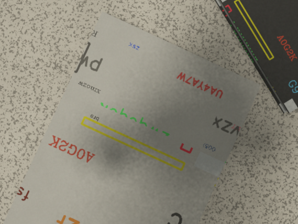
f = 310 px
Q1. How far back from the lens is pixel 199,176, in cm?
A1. 24.8cm

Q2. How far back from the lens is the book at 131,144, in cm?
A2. 24.8cm

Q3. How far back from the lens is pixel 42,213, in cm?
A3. 24.5cm

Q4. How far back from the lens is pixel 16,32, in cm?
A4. 25.8cm

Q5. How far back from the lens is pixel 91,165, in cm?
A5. 24.7cm

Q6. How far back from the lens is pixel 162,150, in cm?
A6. 24.8cm

